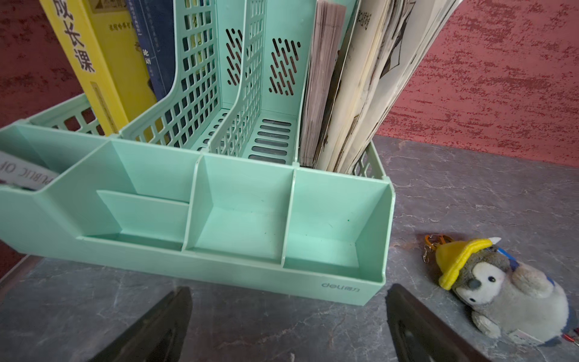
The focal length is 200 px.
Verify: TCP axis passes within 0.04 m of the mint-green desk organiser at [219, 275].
no

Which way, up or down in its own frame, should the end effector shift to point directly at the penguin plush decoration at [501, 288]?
down

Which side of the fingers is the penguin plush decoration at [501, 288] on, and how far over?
right: 0.175 m

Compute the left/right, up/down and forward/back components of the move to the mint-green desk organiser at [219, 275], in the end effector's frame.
left: 0.059 m, then down: 0.060 m, then forward: 0.059 m

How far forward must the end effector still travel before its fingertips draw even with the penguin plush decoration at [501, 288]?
0.048 m

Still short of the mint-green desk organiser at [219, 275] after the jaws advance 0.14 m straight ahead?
no

